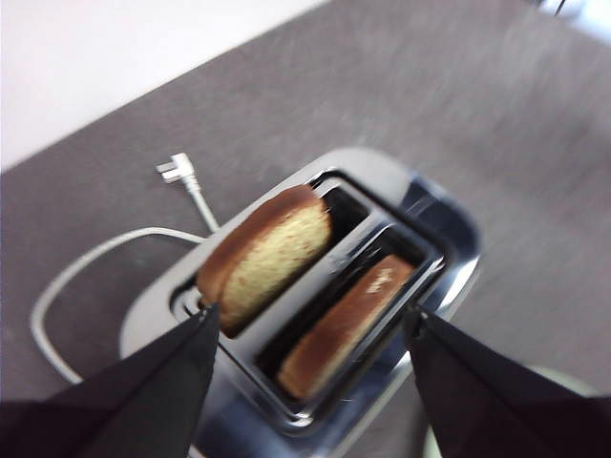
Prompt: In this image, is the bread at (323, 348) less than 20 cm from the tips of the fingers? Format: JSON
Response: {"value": true}

